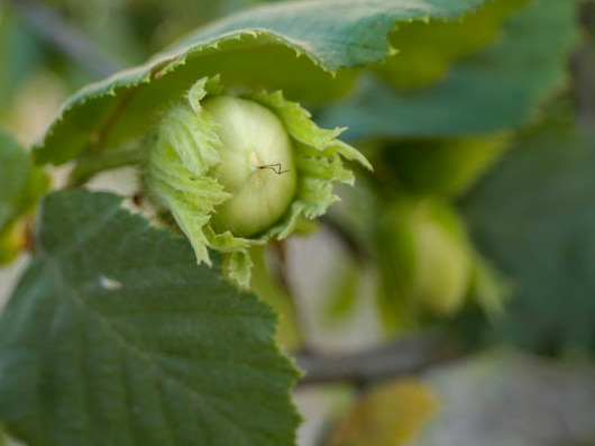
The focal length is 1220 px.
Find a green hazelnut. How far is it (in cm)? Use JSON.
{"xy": [250, 165], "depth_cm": 13.2}
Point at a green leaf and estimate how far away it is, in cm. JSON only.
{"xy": [475, 82], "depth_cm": 21.0}
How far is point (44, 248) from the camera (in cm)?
15.6
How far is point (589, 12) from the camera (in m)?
0.254
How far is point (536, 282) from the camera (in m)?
0.222
